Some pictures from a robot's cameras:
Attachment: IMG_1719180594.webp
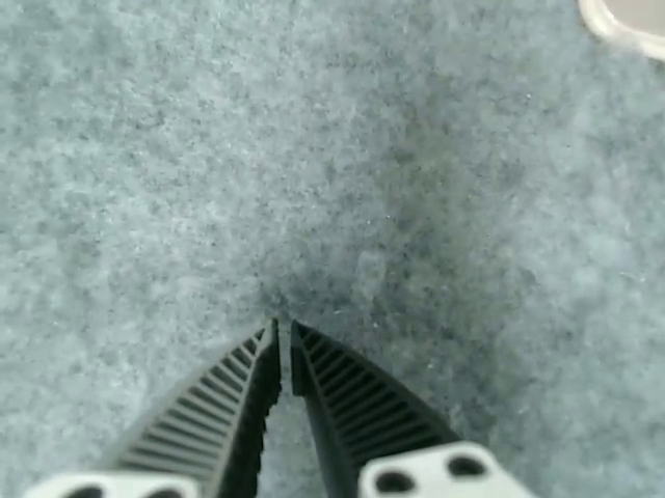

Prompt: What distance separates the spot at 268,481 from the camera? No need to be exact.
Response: 16 cm

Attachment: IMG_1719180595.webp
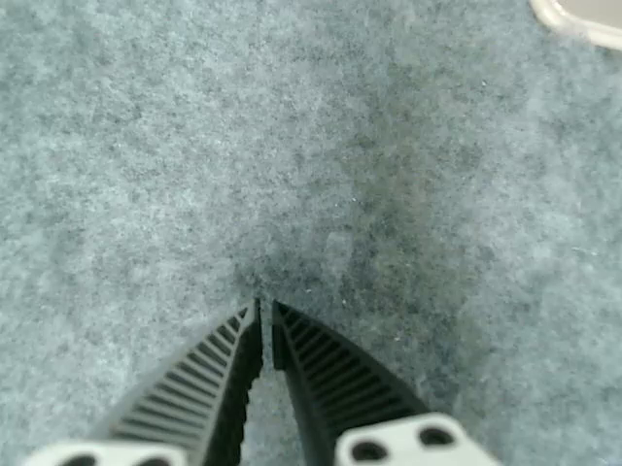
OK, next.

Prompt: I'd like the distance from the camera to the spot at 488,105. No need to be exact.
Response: 16 cm

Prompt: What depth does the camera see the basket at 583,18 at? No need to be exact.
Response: 16 cm

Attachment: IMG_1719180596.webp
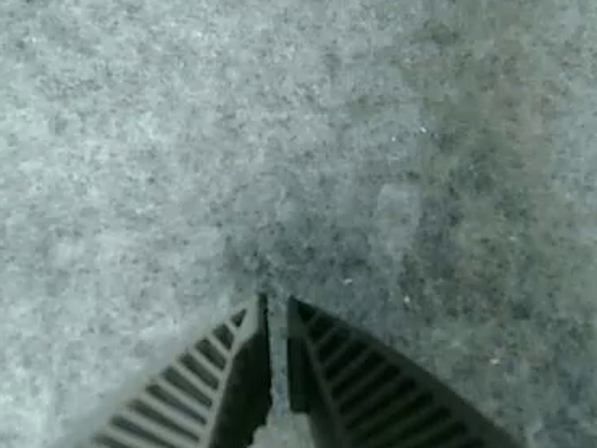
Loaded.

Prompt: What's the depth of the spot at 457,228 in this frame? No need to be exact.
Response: 16 cm

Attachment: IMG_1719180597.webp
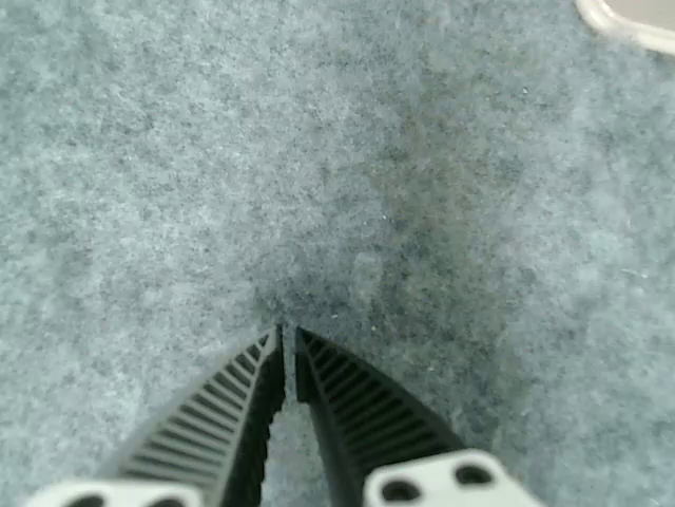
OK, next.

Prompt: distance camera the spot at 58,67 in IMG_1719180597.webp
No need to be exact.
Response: 16 cm

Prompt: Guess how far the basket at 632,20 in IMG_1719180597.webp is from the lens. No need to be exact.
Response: 16 cm

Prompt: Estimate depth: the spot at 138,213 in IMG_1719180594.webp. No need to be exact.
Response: 16 cm

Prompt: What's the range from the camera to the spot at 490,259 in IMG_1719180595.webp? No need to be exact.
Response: 16 cm

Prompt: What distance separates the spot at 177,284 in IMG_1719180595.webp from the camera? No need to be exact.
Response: 16 cm

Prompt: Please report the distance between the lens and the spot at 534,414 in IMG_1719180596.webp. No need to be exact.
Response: 16 cm

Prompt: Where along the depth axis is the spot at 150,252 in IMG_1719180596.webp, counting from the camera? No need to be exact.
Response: 16 cm

